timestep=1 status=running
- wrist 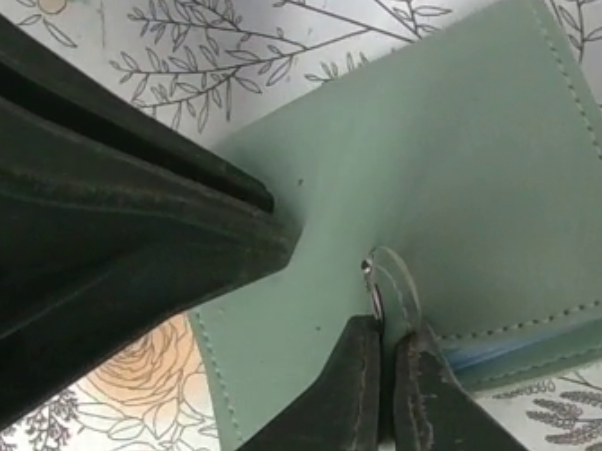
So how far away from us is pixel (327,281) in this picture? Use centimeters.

Looks like 16.2cm.

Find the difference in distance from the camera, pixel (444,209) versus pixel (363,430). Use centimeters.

Approximately 6.2cm.

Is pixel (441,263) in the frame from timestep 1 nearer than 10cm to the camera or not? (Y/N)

N

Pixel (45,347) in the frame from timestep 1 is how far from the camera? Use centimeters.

Approximately 14.8cm.

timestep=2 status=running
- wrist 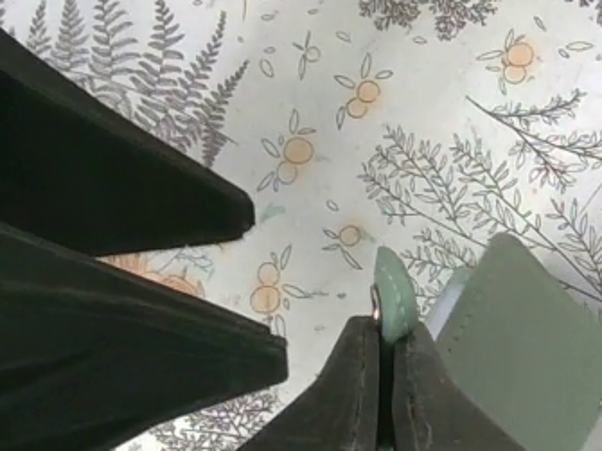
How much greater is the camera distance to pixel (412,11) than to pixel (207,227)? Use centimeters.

About 11.4cm.

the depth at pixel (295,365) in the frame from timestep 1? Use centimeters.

About 16.3cm from the camera.

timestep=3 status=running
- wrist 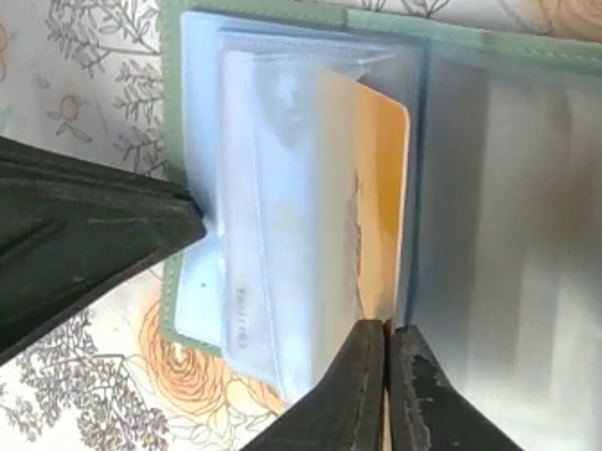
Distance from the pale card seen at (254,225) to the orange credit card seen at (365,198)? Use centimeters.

I get 4.1cm.

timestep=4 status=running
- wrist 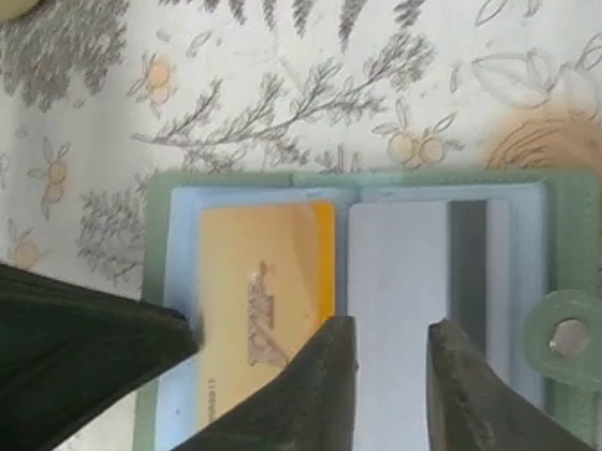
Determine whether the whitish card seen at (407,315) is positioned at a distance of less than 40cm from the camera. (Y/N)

Y

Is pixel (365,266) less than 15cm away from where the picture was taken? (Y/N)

N

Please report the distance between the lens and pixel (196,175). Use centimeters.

I'd say 28.2cm.

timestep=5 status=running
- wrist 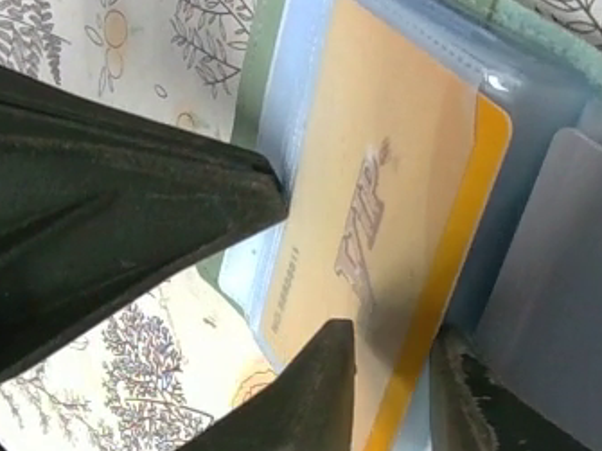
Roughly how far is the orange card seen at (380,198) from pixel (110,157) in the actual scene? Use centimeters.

About 5.5cm, straight-line.

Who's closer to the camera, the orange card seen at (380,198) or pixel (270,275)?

The orange card seen at (380,198) is the nearer one.

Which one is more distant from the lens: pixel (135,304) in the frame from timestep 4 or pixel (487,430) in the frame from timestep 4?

Probably pixel (135,304) in the frame from timestep 4.

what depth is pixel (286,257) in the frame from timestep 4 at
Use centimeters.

Estimated at 24.5cm.

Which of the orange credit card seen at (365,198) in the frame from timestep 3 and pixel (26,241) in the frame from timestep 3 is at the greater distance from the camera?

Farther: pixel (26,241) in the frame from timestep 3

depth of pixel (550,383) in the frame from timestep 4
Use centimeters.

Somewhere near 20.9cm.

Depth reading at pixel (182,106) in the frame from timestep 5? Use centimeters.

Roughly 21.8cm from the viewpoint.

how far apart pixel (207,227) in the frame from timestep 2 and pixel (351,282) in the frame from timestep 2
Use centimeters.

My estimate is 11.0cm.

